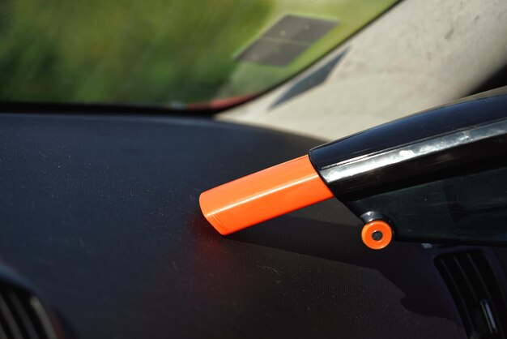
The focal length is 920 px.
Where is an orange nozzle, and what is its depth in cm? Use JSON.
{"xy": [262, 195], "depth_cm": 61.0}
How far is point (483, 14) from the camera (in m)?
0.746
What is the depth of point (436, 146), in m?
0.582
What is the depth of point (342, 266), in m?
0.648
